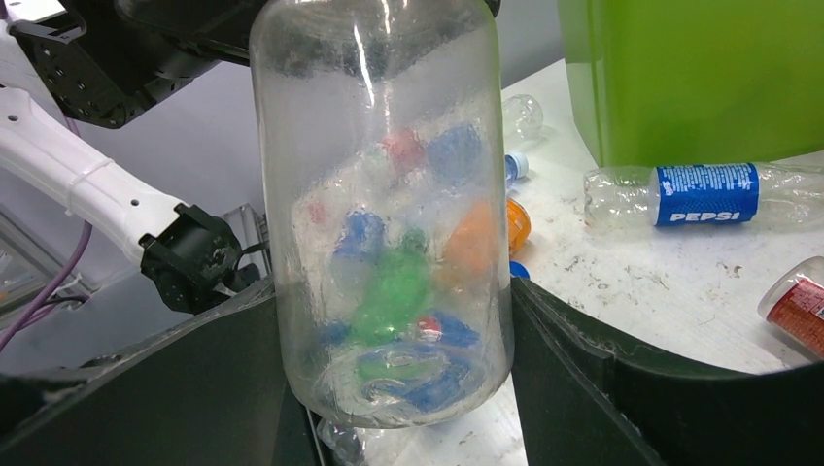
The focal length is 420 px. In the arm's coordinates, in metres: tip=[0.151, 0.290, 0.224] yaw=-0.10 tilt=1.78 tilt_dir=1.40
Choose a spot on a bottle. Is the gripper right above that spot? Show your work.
Bottle: pixel (765, 193)
Spot straight below the gripper: (400, 283)
Offset right in the image ≈ 0.273 m
Offset up in the image ≈ 0.202 m
Image right, in the arm's axes = (cos(yaw), sin(yaw)) = (cos(-0.10), sin(-0.10)) = (0.995, -0.100)
Image up, in the arm's axes = (-sin(yaw), cos(yaw)) = (0.100, 0.995)
Move = offset right * image right + offset up * image up = 0.273 * (0.995, -0.100) + 0.202 * (0.100, 0.995) = (0.292, 0.174) m
Target = tip + move = (0.151, 0.290) + (0.292, 0.174) = (0.443, 0.464) m
Distance to move = sqrt(0.292^2 + 0.174^2) = 0.340 m
Lined up (within 0.02 m)? 0.340 >= 0.02, so no
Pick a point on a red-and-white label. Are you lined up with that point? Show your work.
Red-and-white label: pixel (797, 315)
Spot straight below the gripper: (400, 283)
Offset right in the image ≈ 0.214 m
Offset up in the image ≈ 0.076 m (measured parallel to the ground, though from here the point appears below the landing spot)
Image right, in the arm's axes = (cos(yaw), sin(yaw)) = (cos(-0.10), sin(-0.10)) = (0.995, -0.100)
Image up, in the arm's axes = (-sin(yaw), cos(yaw)) = (0.100, 0.995)
Move = offset right * image right + offset up * image up = 0.214 * (0.995, -0.100) + 0.076 * (0.100, 0.995) = (0.221, 0.054) m
Target = tip + move = (0.151, 0.290) + (0.221, 0.054) = (0.372, 0.344) m
Distance to move = sqrt(0.221^2 + 0.054^2) = 0.228 m
Lined up (within 0.02 m)? 0.228 >= 0.02, so no
